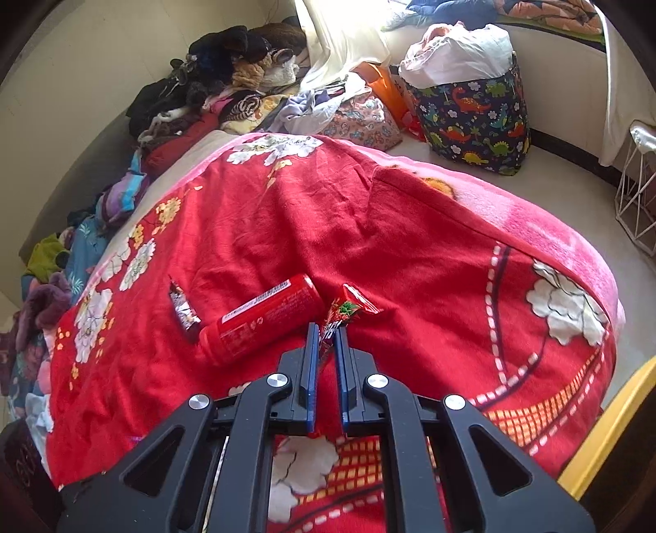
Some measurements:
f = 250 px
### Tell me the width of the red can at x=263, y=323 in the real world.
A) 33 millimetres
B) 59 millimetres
A)

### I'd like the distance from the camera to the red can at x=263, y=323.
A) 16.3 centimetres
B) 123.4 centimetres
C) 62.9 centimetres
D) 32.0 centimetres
A)

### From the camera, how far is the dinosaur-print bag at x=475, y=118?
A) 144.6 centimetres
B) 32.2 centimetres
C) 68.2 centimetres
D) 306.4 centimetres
C)

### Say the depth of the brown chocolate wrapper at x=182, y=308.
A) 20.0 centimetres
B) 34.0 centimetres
A)

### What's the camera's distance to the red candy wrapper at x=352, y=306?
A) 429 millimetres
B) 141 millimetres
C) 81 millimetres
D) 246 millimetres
B)

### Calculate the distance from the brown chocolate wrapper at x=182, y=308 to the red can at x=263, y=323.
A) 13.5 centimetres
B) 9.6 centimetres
B)

